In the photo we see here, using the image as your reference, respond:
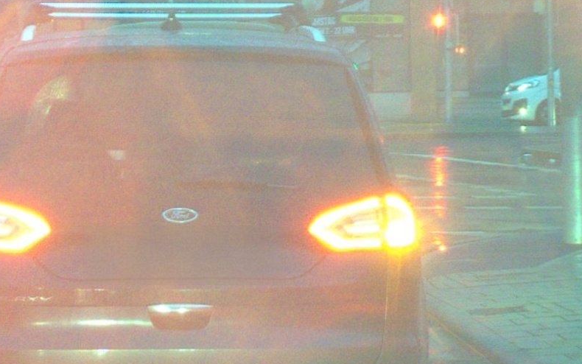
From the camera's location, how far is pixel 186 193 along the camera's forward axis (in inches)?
326

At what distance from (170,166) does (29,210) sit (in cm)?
49

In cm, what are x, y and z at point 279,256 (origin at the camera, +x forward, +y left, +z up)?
(830, 4, -24)

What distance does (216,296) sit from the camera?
27.0 feet

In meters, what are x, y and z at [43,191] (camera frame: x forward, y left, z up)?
(8.23, 0.81, -0.03)

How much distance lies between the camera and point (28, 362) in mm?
8238

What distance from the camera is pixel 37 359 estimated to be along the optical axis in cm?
828

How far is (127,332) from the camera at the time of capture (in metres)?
8.24

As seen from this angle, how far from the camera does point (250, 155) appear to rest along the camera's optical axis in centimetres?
833

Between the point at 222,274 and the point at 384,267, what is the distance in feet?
1.77

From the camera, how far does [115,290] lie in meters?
8.12

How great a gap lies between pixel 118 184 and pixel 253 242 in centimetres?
48

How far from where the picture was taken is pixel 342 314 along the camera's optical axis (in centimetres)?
828

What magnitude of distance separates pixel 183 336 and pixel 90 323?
30cm

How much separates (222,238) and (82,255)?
1.52 feet

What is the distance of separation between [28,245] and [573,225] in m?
1.79

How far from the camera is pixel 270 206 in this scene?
8.29m

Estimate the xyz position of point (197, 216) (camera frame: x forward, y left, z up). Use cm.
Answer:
(828, 31, -11)
